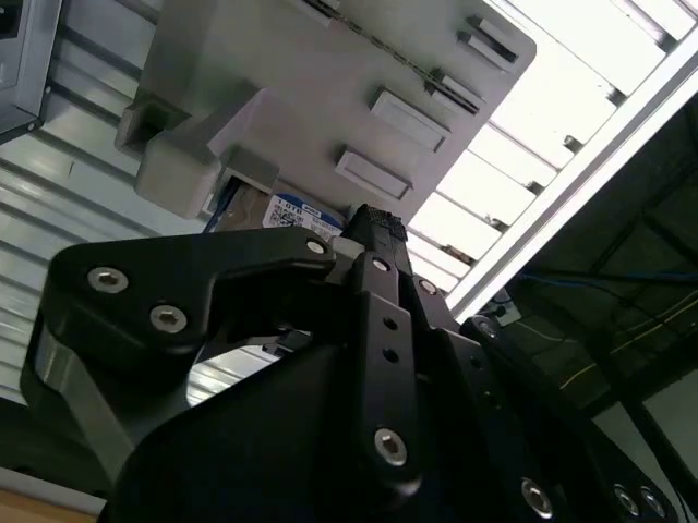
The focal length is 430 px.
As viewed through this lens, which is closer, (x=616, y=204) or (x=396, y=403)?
(x=396, y=403)

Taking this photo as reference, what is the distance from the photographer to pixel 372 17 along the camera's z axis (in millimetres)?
264

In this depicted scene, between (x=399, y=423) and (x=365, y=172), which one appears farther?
(x=365, y=172)

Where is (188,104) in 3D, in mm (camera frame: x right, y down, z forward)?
(-108, -106, 293)

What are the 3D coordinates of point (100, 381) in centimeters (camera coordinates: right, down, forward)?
(-3.8, 1.9, 6.6)

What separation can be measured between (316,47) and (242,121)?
0.220 ft

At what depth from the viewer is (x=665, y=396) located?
1.346m

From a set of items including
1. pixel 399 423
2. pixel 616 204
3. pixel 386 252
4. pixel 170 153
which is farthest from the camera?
pixel 616 204

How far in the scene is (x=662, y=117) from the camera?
29.8 centimetres

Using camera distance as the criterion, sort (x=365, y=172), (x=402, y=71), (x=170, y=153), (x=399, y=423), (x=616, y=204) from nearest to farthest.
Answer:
(x=399, y=423) < (x=170, y=153) < (x=402, y=71) < (x=365, y=172) < (x=616, y=204)

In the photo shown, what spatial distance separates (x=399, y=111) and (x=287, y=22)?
0.293 ft

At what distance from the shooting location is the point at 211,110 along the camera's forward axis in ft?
0.970

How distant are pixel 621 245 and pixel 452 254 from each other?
109.4 centimetres

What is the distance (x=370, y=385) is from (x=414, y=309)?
4.9cm

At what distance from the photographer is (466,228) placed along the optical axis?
0.351 metres

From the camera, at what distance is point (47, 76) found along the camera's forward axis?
28.9cm

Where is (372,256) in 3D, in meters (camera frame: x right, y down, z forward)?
(0.007, -0.001, 0.124)

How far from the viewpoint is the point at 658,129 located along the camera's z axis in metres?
0.302

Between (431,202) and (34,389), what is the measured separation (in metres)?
0.297

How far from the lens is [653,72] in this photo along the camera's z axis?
28.4cm

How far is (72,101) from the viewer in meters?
0.302

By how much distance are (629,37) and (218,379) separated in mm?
449

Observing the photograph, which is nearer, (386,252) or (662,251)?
(386,252)
